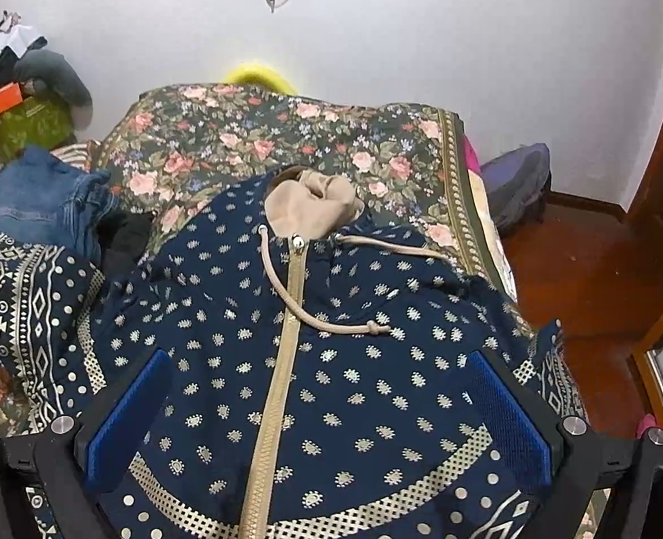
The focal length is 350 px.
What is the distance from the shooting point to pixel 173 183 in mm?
521

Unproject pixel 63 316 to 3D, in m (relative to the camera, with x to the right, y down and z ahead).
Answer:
(-0.258, 0.049, 0.262)

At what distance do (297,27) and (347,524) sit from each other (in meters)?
1.468

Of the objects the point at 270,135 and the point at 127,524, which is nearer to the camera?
the point at 127,524

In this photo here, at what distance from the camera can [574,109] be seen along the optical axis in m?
1.250

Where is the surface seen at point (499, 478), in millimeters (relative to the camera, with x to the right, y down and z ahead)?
(116, 143, 186)

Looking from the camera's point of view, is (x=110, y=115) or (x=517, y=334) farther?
(x=110, y=115)

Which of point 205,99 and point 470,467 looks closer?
point 470,467

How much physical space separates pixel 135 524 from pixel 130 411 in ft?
0.532

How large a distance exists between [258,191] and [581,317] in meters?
1.251

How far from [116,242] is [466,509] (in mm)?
479

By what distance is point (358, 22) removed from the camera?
110.5 cm

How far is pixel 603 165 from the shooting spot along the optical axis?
4.713 feet

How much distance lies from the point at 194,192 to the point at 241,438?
0.353m

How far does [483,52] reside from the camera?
1.143m

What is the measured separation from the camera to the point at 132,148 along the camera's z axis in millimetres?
539

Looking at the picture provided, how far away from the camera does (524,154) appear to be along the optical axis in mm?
1222

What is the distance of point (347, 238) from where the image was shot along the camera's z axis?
0.337m

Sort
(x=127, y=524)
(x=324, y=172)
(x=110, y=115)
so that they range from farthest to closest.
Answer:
(x=110, y=115), (x=324, y=172), (x=127, y=524)

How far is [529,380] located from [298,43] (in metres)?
1.391

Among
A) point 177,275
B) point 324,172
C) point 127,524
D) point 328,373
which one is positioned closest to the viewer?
point 127,524

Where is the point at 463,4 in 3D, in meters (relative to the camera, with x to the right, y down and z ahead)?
(0.540, -1.035, 1.008)

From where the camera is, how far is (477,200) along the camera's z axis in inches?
25.15
